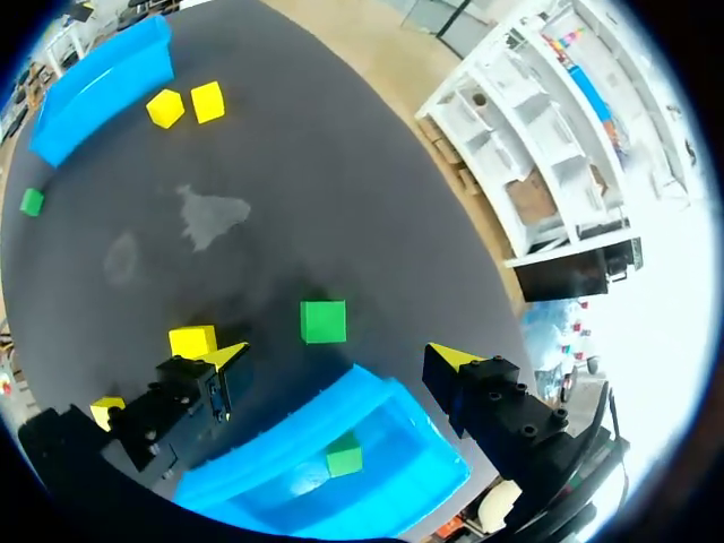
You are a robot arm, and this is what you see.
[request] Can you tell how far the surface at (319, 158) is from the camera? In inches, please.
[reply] 8.4 inches
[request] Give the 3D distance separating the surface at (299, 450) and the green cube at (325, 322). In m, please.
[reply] 0.090 metres
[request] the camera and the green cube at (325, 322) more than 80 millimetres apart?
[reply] Yes
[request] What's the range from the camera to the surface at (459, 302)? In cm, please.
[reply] 23.4 centimetres
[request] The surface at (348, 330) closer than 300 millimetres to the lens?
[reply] Yes
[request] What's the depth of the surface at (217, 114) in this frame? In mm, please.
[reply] 188 millimetres
